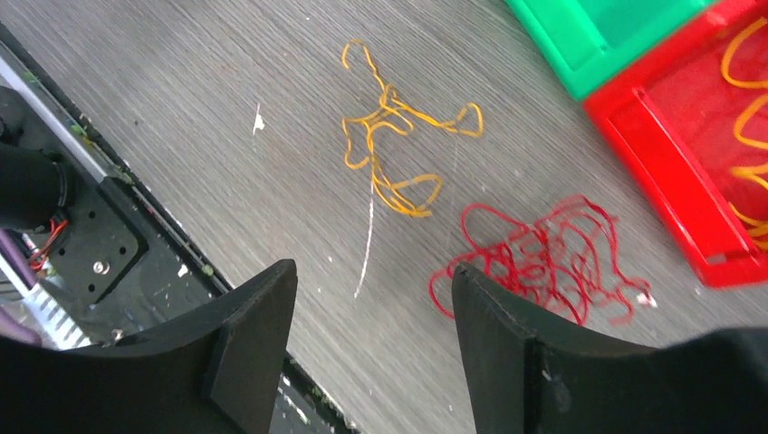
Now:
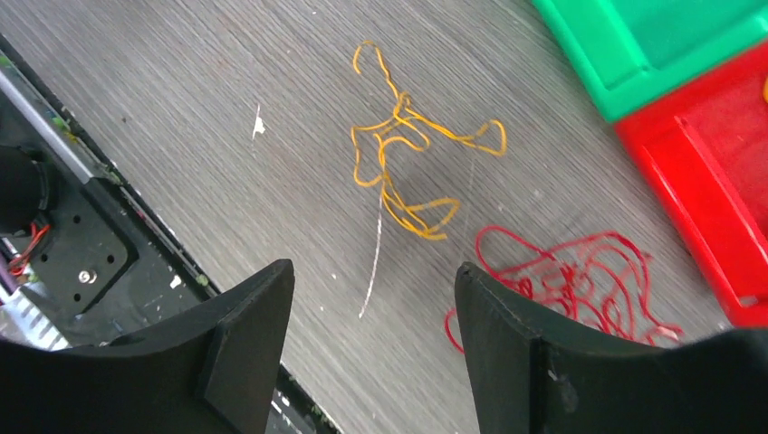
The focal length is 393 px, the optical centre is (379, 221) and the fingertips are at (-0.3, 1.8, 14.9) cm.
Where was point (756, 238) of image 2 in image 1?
[720, 206]
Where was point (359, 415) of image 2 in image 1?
[356, 392]
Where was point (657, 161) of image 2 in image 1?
[619, 131]
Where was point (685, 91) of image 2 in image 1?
[639, 65]
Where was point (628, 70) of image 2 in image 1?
[589, 51]
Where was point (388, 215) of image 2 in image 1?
[378, 199]
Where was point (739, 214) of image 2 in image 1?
[704, 185]
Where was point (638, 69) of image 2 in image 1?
[598, 49]
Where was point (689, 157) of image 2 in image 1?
[652, 130]
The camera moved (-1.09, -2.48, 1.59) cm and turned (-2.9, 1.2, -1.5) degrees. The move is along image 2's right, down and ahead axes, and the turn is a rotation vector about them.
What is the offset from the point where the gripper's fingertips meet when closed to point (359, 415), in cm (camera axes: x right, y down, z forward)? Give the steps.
In image 1: (356, 392)
Lens distortion: small
With the camera's turn undone = (356, 392) rotated by (2.9, -1.2, 1.5) degrees = (344, 368)
Shift in y = 368 − 415 = -47 px
Pixels from centre = 368 − 221 = 147 px
Depth = (focal length × move down − pixels from centre × move ahead) / shift = (393 × (-2.48) − 147 × 1.59) / (-47) = (-974.64 − 233.73) / (-47) = -1208.37 / (-47) = 25.7 cm
Right of the camera = (x − centre x) × depth / focal length = (359 − 379) × 25.7 / 393 = -1.3 cm
Down from the camera = (y − centre y) × depth / focal length = (415 − 221) × 25.7 / 393 = 12.7 cm
From the fingertips = (right, down, depth) − fingertips = (-1.3, 12.7, 25.7) − (-0.3, 1.8, 14.9) = (-1.0, 10.9, 10.8) cm
Between the fingers? no
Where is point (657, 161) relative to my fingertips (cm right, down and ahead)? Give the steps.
In image 1: (619, 131)
Lens distortion: small
With the camera's turn undone = (619, 131) rotated by (2.9, -1.2, 1.5) degrees = (613, 117)
Shift in x = 613 − 657 = -44 px
Pixels from centre = 613 − 379 = 234 px
Depth = (focal length × move right − pixels from centre × move ahead) / shift = (393 × (-1.09) − 234 × 1.59) / (-44) = (-428.37 − 372.06) / (-44) = -800.43 / (-44) = 18.2 cm
Right of the camera = (x − centre x) × depth / focal length = (657 − 379) × 18.2 / 393 = 12.9 cm
Down from the camera = (y − centre y) × depth / focal length = (161 − 221) × 18.2 / 393 = -2.8 cm
From the fingertips = (right, down, depth) − fingertips = (12.9, -2.8, 18.2) − (-0.3, 1.8, 14.9) = (13.2, -4.6, 3.3) cm
Between the fingers? no
